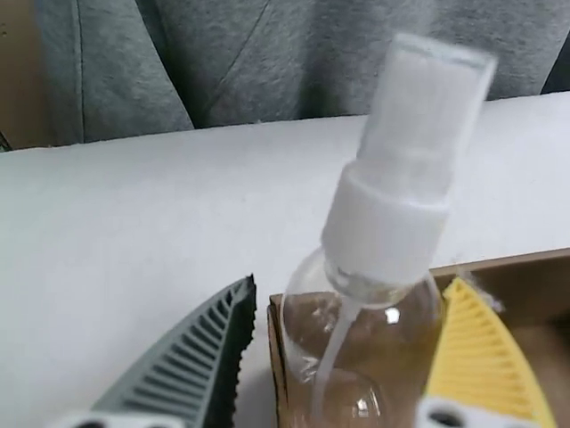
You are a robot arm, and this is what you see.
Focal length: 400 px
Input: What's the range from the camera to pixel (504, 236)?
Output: I'd estimate 221 millimetres.
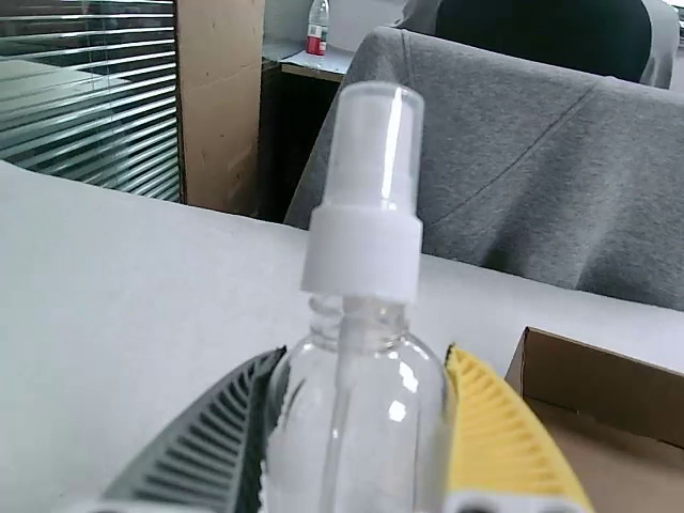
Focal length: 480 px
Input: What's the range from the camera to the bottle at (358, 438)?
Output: I'd estimate 90 millimetres.
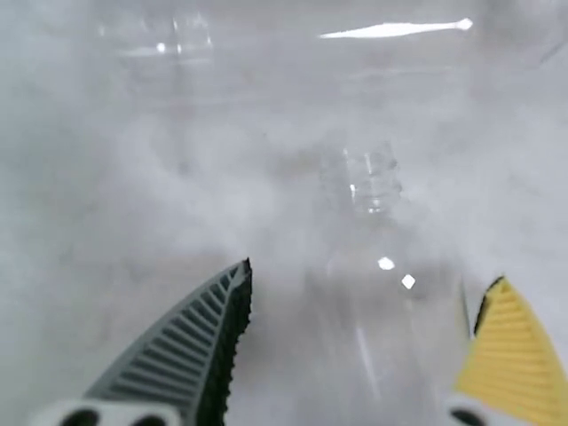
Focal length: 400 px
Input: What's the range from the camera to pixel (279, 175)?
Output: I'd estimate 134 millimetres.
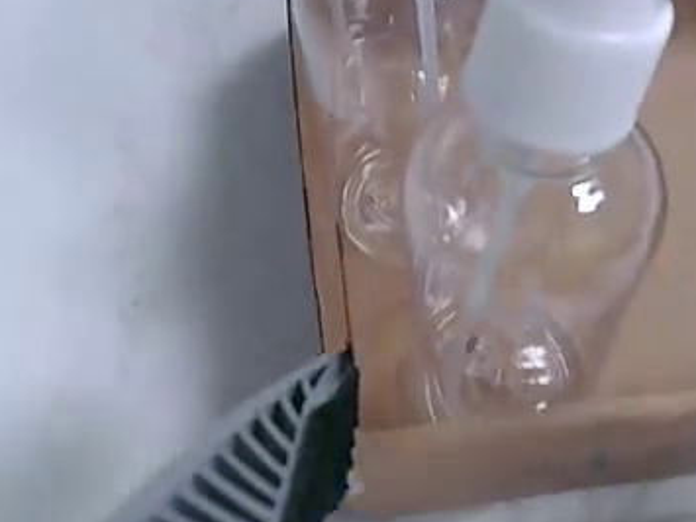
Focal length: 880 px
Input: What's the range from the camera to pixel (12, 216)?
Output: I'd estimate 232 millimetres.
